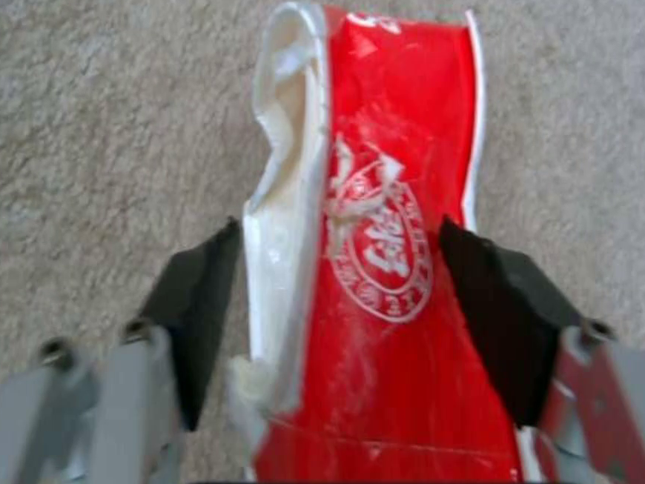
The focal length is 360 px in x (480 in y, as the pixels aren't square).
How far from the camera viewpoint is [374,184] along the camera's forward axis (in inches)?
4.81

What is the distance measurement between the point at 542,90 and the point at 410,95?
62mm

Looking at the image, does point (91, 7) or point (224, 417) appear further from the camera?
point (91, 7)

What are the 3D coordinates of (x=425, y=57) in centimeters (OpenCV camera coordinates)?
(3.9, -5.3, 13.9)

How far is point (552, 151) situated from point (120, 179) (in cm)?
17.0

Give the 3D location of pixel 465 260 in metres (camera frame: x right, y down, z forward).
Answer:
(0.044, 0.004, 0.114)

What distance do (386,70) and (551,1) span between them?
0.293ft

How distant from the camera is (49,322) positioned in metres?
0.12

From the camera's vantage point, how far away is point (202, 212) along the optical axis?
0.440ft

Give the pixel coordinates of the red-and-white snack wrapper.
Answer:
(377, 277)

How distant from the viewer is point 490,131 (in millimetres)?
147

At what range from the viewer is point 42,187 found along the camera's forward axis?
13.3 cm

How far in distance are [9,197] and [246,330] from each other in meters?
0.10

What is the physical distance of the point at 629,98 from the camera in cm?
15.4

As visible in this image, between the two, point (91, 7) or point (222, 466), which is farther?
point (91, 7)

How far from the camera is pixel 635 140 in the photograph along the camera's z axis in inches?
5.89

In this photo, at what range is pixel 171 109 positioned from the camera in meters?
0.14
